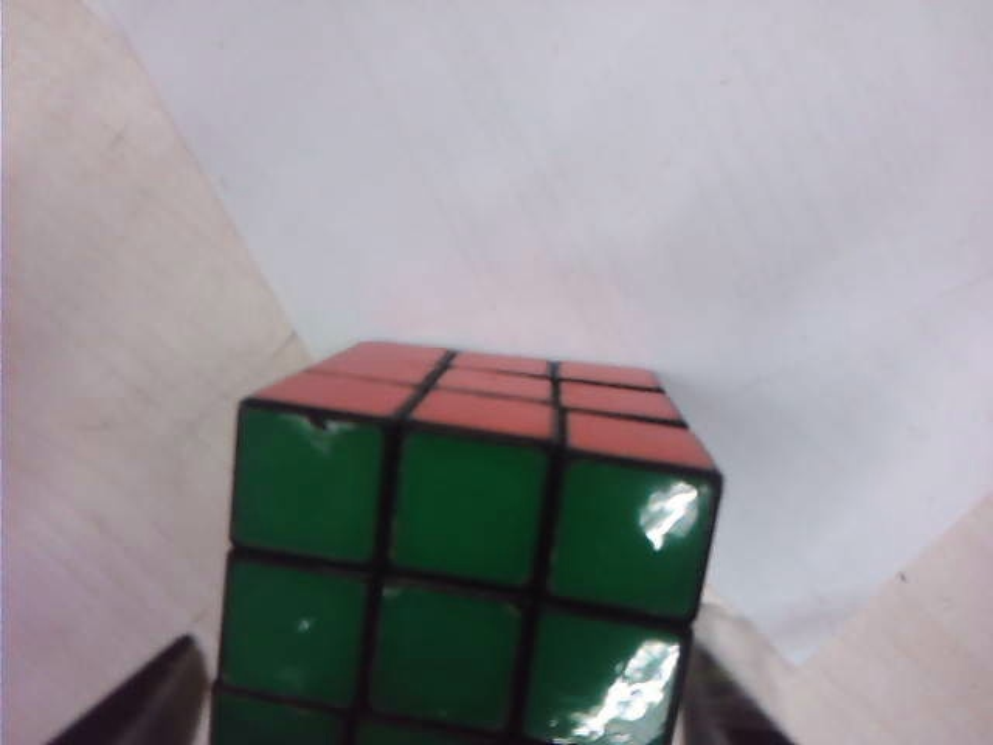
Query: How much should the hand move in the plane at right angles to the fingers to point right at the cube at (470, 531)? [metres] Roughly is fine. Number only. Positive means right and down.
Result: (+0.00, -0.02)
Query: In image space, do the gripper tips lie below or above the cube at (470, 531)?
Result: below
